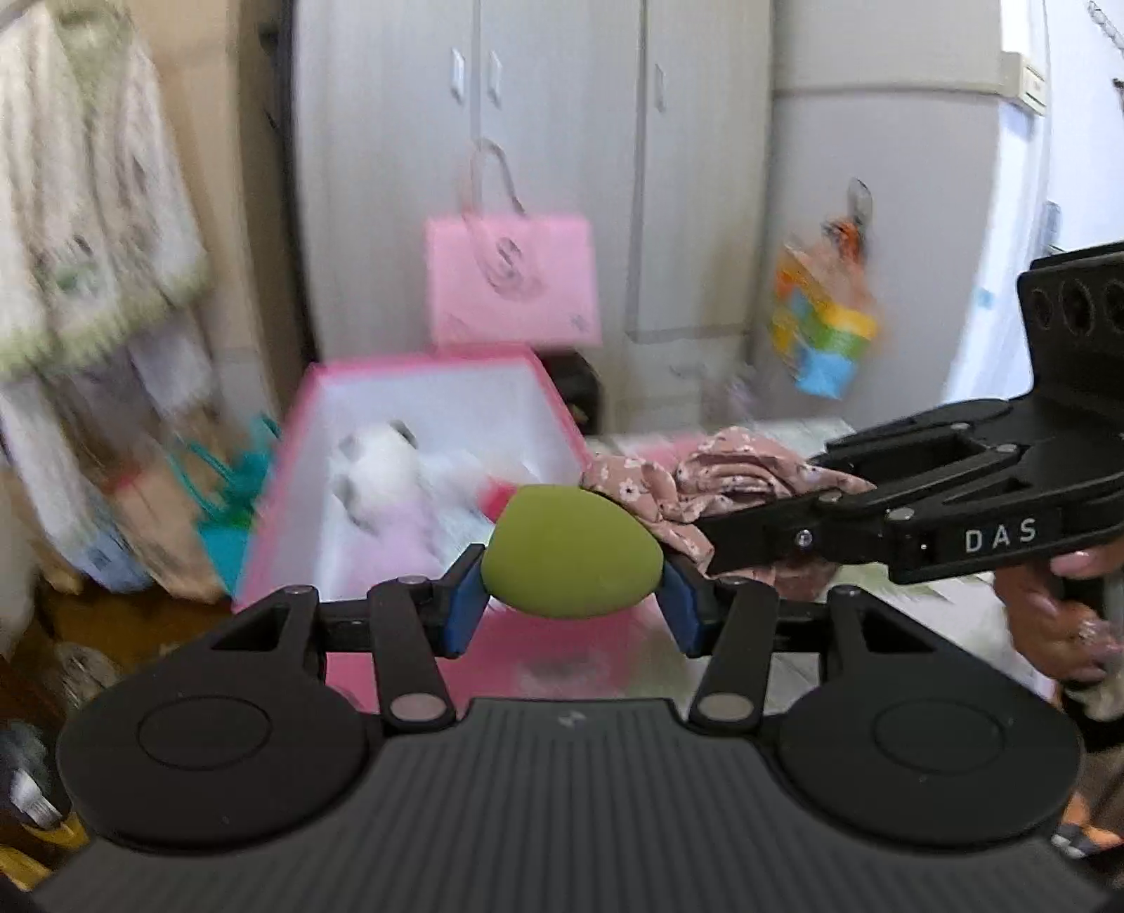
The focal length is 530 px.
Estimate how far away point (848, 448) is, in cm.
19.6
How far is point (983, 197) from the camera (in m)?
0.554
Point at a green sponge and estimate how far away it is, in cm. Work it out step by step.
Position in the image: (573, 554)
Edge pixels: (495, 526), (651, 592)
Size in pixels = √((651 - 495)² + (592 - 526)²) = 169 px
Physical size ≈ 4.5 cm
Distance = focal length × physical size / size in pixels = 530 × 4.5 / 169 = 14.1 cm
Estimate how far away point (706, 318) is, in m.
1.240
